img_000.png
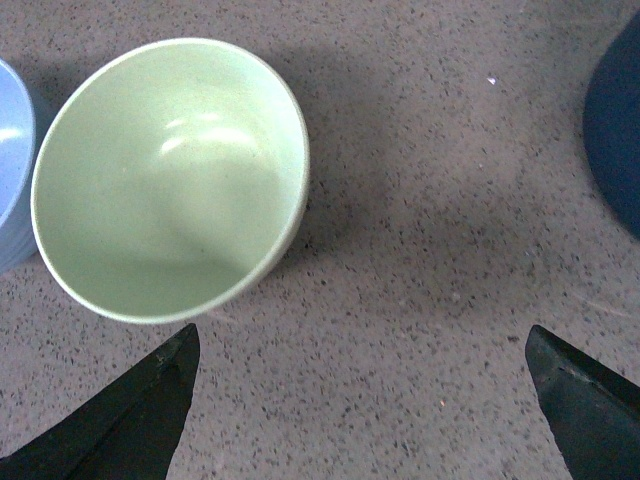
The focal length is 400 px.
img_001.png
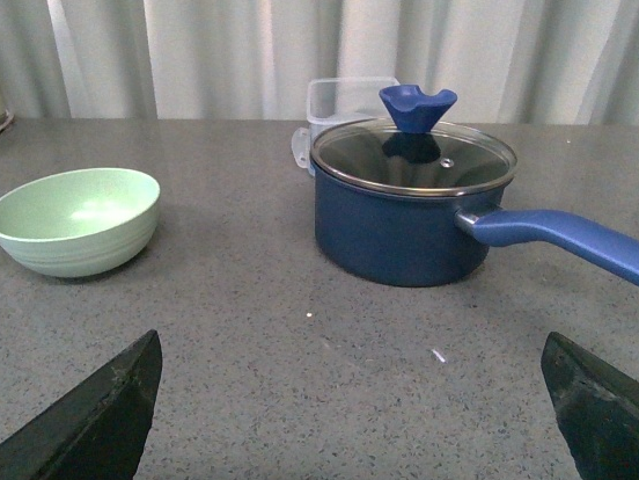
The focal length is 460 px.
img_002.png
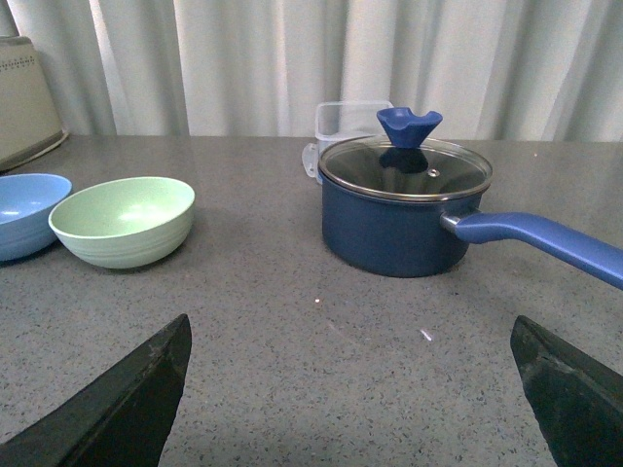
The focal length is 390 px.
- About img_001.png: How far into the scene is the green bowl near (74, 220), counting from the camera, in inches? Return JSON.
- {"answer_in": 17.0}
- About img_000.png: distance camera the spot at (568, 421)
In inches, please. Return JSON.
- {"answer_in": 3.3}
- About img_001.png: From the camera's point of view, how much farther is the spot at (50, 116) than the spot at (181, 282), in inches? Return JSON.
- {"answer_in": 16.6}
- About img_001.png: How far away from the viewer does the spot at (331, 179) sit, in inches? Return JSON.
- {"answer_in": 14.2}
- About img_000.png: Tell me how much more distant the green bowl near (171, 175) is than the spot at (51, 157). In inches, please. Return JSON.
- {"answer_in": 1.8}
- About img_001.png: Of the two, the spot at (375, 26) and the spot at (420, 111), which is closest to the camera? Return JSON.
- {"answer": "spot at (420, 111)"}
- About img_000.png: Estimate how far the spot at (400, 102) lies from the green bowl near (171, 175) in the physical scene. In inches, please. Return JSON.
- {"answer_in": 5.5}
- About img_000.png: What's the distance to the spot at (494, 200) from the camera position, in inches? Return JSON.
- {"answer_in": 8.1}
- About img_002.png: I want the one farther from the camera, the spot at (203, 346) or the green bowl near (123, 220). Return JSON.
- {"answer": "green bowl near (123, 220)"}
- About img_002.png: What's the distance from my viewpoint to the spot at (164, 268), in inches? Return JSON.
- {"answer_in": 15.4}
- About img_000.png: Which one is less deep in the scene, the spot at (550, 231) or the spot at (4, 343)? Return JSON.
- {"answer": "spot at (550, 231)"}
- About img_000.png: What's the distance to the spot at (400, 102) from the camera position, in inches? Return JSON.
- {"answer_in": 8.9}
